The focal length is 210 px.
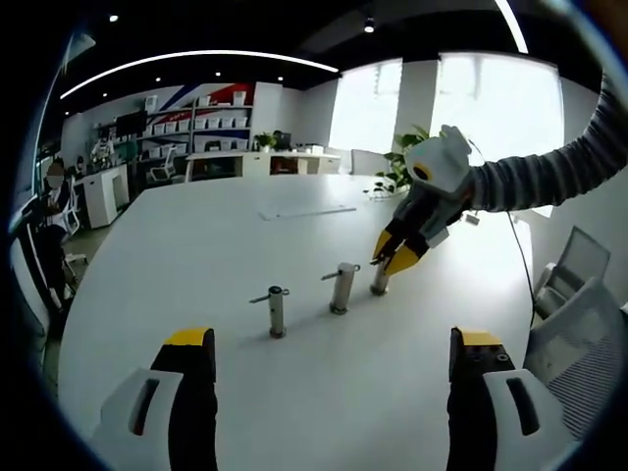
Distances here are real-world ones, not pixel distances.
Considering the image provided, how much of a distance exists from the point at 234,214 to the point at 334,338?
1.381ft

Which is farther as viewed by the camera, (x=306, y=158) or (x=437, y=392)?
(x=306, y=158)

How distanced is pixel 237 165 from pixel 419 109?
274.7 centimetres

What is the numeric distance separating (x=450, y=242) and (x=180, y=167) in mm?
4685

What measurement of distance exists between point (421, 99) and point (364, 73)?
1646 mm

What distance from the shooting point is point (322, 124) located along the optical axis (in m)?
4.338

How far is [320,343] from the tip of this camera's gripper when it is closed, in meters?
0.102

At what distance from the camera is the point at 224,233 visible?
0.401m

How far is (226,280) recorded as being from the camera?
272 mm

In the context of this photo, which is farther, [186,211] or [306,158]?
[306,158]

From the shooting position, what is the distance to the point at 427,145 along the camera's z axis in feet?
0.642

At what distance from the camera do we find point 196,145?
3811 mm

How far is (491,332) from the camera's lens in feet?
0.707

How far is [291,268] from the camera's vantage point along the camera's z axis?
324mm

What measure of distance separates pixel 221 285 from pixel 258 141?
335.2cm

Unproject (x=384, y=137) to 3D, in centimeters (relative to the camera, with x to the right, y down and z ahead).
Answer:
(93.2, -168.2, 305.2)

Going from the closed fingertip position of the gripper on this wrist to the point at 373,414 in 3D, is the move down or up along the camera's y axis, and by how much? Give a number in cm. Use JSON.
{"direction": "down", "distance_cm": 9.4}

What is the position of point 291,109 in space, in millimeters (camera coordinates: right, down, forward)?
(-965, -3524, 4768)

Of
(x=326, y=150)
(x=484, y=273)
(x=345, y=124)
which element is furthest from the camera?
(x=326, y=150)

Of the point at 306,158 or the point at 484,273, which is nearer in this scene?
the point at 484,273

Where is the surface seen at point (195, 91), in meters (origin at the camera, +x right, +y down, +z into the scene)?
(-3.293, -3.696, 3.395)

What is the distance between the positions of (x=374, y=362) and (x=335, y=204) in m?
0.543

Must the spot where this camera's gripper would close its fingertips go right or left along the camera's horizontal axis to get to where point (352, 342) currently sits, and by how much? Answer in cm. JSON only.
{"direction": "right", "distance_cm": 2.4}

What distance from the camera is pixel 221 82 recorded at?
3.624 metres

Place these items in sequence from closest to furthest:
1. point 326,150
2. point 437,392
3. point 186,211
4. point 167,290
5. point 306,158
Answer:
point 437,392, point 167,290, point 186,211, point 306,158, point 326,150

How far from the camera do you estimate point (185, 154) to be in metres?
3.650

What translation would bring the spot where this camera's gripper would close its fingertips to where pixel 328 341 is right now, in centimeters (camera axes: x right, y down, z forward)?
(-0.3, 5.2, 9.0)
